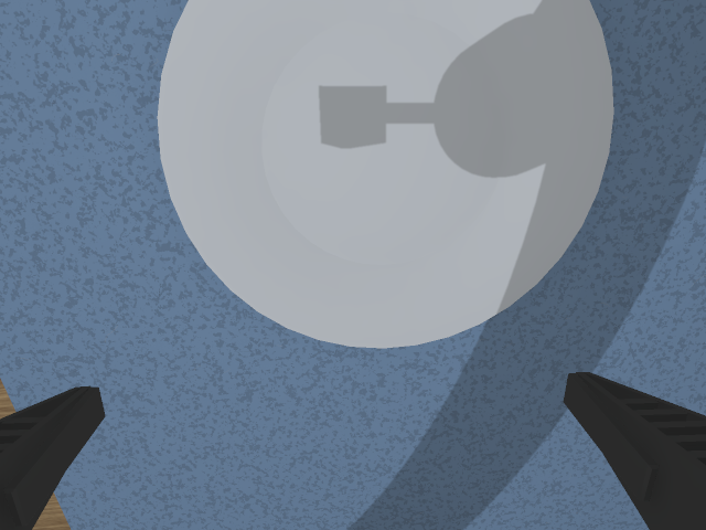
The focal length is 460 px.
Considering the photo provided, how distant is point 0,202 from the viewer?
291 millimetres

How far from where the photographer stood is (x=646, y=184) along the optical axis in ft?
0.981

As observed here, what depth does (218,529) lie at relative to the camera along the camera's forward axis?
1.340ft

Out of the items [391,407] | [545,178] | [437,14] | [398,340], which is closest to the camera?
[437,14]

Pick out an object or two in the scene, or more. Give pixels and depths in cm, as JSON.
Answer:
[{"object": "plate", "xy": [384, 155], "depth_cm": 28.3}]

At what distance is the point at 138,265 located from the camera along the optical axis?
0.310m

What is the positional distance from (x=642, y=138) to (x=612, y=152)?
0.019 metres

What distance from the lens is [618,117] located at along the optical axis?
282mm

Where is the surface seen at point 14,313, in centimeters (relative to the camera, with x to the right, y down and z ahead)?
(-23.8, 3.4, 32.1)

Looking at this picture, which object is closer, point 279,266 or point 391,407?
point 279,266

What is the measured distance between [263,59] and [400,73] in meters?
0.079

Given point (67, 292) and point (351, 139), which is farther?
point (67, 292)

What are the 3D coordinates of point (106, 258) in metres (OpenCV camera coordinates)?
(-0.167, -0.004, 0.308)

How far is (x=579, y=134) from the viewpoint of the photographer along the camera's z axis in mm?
269

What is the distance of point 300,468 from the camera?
15.11 inches

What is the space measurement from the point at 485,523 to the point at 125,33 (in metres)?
0.471

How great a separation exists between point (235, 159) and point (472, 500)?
1.146ft

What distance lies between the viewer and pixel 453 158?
0.285 metres
